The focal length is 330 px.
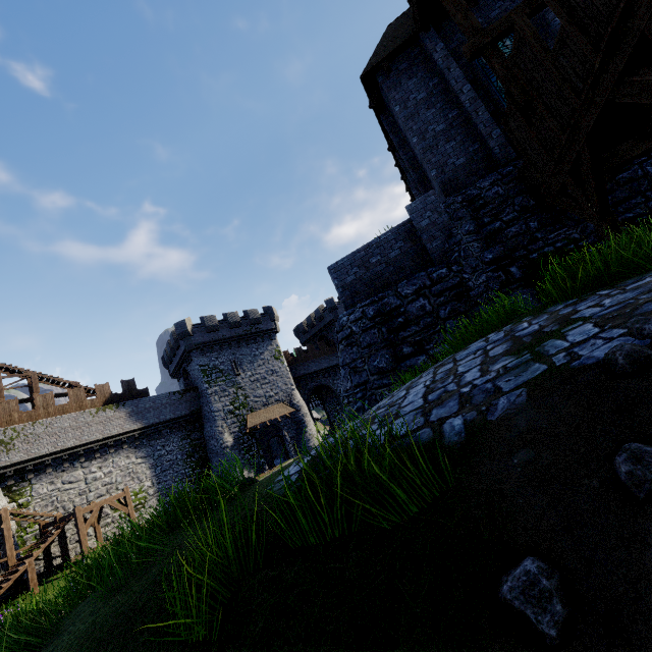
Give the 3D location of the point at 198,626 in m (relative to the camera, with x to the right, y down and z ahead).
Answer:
(-0.74, 1.74, 1.89)

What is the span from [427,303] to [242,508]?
790cm

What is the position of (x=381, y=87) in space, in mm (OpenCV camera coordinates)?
(2157, -9280, 12664)

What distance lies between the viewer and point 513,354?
2.94 meters

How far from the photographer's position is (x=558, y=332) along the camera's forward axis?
9.16 ft

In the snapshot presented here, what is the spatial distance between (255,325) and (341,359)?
94.9ft

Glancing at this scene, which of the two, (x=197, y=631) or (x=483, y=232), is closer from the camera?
(x=197, y=631)

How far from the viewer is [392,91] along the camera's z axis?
40.0 ft

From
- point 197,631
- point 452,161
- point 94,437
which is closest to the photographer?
point 197,631

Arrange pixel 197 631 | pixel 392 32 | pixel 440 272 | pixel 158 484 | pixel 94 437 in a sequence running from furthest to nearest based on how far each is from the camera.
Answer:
pixel 158 484
pixel 94 437
pixel 392 32
pixel 440 272
pixel 197 631

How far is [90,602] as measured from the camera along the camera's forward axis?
3.32m

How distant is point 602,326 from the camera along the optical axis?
2379 millimetres

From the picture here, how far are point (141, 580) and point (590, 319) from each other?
4406mm

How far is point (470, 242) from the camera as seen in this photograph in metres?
9.55

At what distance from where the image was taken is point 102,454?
1033 inches

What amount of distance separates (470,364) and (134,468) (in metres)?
31.9

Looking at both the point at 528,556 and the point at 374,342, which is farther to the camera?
the point at 374,342

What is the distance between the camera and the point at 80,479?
24.7 m

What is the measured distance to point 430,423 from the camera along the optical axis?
2.60 metres

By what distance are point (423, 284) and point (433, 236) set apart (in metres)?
1.62

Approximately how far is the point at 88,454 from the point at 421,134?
31165 mm

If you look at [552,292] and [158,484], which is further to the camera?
[158,484]

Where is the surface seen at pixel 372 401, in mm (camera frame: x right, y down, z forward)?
(1304, 2135, 9172)
